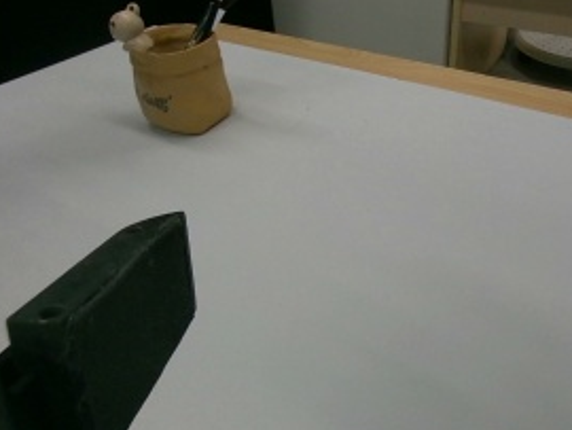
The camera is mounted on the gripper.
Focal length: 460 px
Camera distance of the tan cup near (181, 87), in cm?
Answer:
about 38.5 cm
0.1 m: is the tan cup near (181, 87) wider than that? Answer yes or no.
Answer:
no
